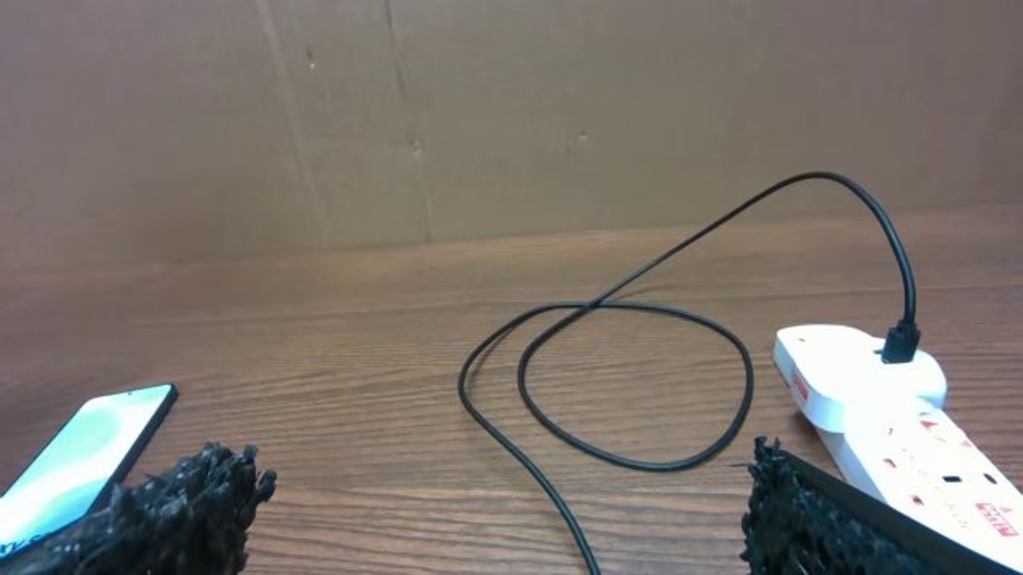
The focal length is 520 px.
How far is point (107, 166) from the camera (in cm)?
66.0
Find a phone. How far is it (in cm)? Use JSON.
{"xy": [61, 487], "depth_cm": 34.6}
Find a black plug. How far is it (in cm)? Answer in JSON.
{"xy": [903, 334], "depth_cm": 27.3}
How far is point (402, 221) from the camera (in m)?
0.65
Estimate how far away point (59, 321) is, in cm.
58.9
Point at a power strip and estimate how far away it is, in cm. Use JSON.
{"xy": [907, 456], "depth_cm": 26.6}
